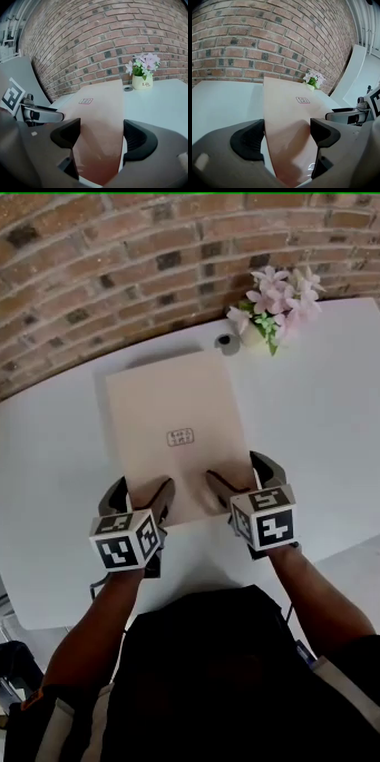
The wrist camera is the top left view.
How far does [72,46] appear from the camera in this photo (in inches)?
13.17

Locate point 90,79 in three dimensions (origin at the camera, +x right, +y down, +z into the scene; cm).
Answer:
(-3.0, -11.4, 44.4)

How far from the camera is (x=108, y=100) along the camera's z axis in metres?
0.119

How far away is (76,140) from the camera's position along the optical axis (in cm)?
7.1

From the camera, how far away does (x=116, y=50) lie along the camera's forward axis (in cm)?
27.4

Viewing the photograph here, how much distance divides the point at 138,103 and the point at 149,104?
0.161ft

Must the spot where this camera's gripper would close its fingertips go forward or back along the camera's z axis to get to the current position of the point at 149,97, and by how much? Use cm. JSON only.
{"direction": "forward", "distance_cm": 7.2}

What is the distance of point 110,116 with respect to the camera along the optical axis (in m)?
0.090

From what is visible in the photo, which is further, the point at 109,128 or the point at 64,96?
the point at 64,96

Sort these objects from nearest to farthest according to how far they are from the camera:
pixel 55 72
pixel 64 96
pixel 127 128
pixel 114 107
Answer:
1. pixel 127 128
2. pixel 114 107
3. pixel 55 72
4. pixel 64 96

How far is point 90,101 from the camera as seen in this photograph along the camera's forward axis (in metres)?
0.137

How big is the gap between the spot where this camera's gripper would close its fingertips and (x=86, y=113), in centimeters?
2.8

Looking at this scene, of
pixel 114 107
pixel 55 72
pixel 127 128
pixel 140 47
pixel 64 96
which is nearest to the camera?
pixel 127 128

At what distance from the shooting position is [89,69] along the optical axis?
0.396m

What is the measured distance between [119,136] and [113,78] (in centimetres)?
37.8

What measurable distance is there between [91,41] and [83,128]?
451mm

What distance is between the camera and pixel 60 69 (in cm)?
48.0

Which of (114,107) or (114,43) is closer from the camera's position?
(114,107)

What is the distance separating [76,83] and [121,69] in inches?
15.66

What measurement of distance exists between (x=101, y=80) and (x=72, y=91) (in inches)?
13.14

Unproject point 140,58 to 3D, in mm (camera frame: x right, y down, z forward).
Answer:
(193, -154, 159)

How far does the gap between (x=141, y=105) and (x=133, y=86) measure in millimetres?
141

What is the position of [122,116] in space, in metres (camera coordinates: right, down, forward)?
(0.047, 0.039, 0.082)

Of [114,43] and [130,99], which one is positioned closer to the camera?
[130,99]

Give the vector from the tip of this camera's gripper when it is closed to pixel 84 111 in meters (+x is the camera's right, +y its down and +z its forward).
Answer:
(-0.029, -0.014, 0.012)

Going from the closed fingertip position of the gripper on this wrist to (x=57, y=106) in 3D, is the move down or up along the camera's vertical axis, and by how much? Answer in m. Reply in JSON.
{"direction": "down", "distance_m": 0.063}

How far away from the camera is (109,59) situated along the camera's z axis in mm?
319
